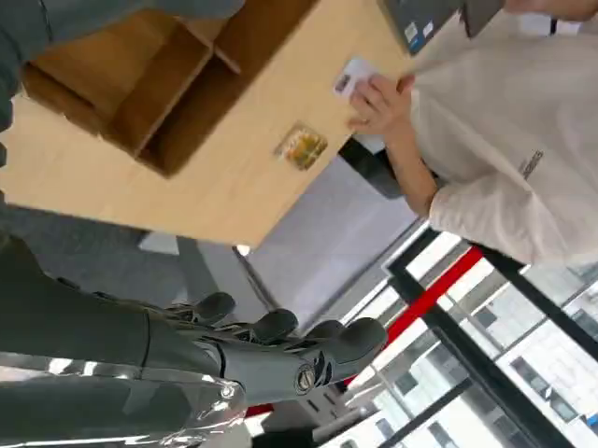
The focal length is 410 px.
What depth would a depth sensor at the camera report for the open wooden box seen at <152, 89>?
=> 29.8 centimeters
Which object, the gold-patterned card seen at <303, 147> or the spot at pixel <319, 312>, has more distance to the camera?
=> the spot at pixel <319, 312>
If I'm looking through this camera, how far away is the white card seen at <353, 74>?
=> 56.5 centimeters
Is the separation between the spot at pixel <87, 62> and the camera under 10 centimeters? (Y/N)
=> N
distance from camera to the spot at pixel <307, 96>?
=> 54.2 centimeters
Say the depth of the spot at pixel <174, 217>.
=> 54.4 centimeters
